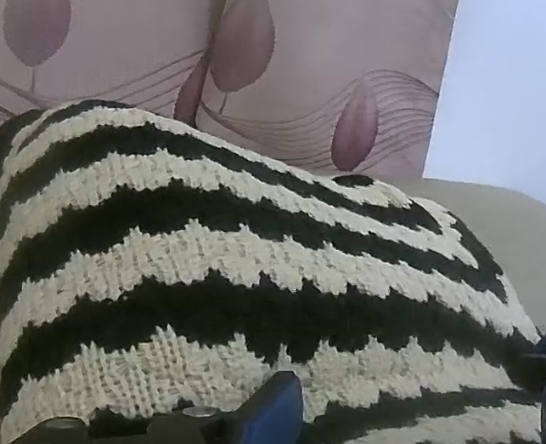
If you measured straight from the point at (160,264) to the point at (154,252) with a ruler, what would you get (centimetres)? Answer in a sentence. A straight line from the point at (160,264) to the point at (154,252) would be 0.5 centimetres long.
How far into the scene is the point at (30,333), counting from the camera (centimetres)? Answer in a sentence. Along the camera's viewing axis, the point at (30,333) is 15.4 centimetres out.
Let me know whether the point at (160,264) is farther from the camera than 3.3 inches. yep
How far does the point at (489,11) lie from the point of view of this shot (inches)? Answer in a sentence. Measured from the camera, the point at (489,11) is 24.3 inches away.
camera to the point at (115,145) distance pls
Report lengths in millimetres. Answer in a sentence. The distance between the lens and the point at (115,145) is 197 millimetres.
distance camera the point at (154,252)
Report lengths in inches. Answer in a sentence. From the viewpoint of this photo, the point at (154,252) is 6.6 inches away.
